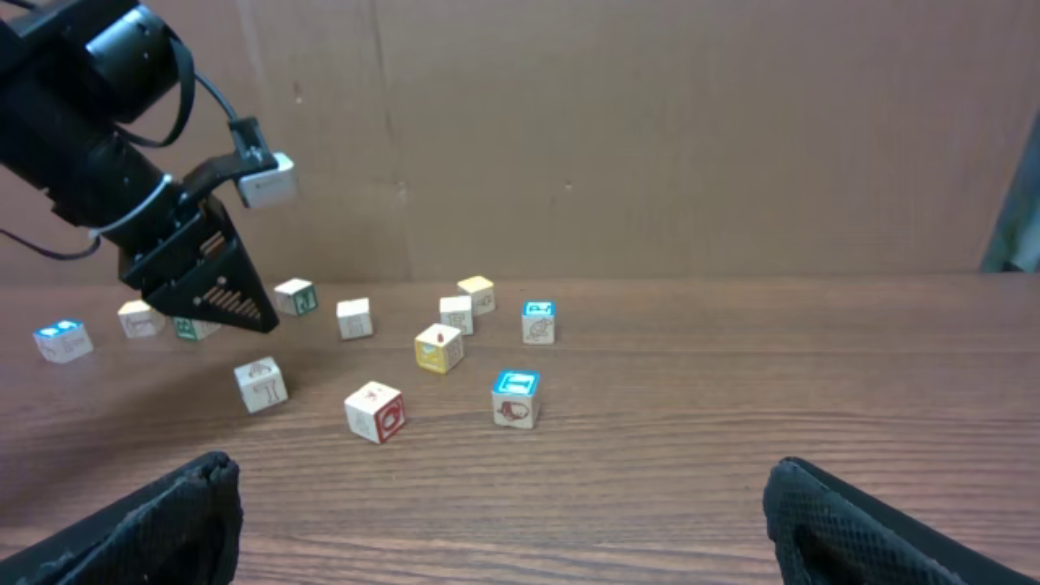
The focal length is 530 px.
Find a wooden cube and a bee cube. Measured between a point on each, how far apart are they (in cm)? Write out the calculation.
Wooden cube: pixel (374, 407), depth ≈ 37.7 cm
Bee cube: pixel (62, 340), depth ≈ 50.6 cm
Difference in the image plane ≈ 34.0 cm
Depth difference = 50.6 − 37.7 = 12.9 cm
Total distance = √(difference in the image plane² + depth difference²) = √(34.0² + 12.9²) = 36.4 cm
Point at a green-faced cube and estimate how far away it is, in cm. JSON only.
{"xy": [294, 293], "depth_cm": 56.7}
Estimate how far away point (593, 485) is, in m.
0.34
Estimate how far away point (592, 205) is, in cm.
60.1
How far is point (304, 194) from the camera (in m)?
0.62
